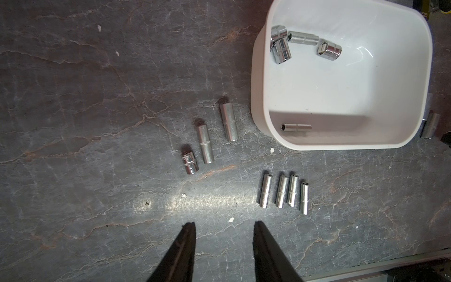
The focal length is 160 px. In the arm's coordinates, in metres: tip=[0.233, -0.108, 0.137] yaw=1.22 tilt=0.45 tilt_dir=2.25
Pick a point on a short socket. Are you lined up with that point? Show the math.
Short socket: pixel (190, 162)
Where the gripper would land: (201, 170)
Gap right in the picture ~ -0.016 m
Gap up in the picture ~ 0.014 m
Picture right, in the arm's axes = (cos(yaw), sin(yaw)) = (cos(1.22), sin(1.22)) = (0.344, 0.939)
Picture up, in the arm's axes = (-sin(yaw), cos(yaw)) = (-0.939, 0.344)
Move = gap right * picture right + gap up * picture up = -0.016 * (0.344, 0.939) + 0.014 * (-0.939, 0.344) = (-0.019, -0.010) m
New position = tip + move = (0.233, -0.108) + (-0.019, -0.010) = (0.214, -0.118) m
Distance to move = sqrt((-0.019)**2 + (-0.010)**2) = 0.021 m
Lined up (within 0.02 m)? 0.021 >= 0.02, so no
